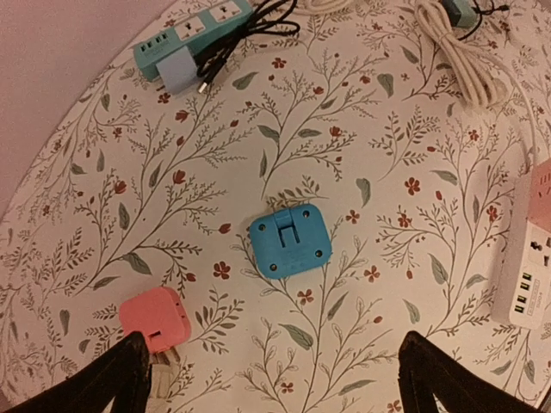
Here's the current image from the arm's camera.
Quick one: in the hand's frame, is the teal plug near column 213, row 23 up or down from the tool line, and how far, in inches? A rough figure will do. 6 inches up
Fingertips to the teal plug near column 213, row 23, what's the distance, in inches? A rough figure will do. approx. 14 inches
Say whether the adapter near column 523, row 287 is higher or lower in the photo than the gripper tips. higher
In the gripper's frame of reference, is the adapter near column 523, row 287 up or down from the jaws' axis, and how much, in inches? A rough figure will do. 3 inches down
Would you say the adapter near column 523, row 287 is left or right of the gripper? right
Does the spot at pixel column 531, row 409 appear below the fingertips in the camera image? yes
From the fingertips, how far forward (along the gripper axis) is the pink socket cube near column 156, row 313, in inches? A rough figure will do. approx. 4 inches
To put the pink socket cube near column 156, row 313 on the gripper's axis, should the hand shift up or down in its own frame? down
